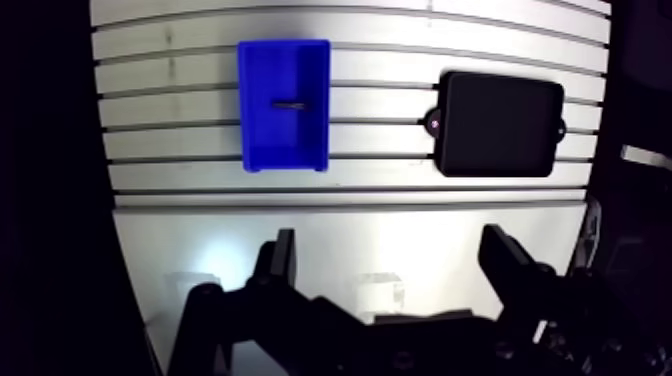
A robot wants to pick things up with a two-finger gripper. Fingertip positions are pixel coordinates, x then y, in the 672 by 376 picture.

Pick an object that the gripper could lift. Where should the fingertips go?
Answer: [[263, 104], [333, 103]]

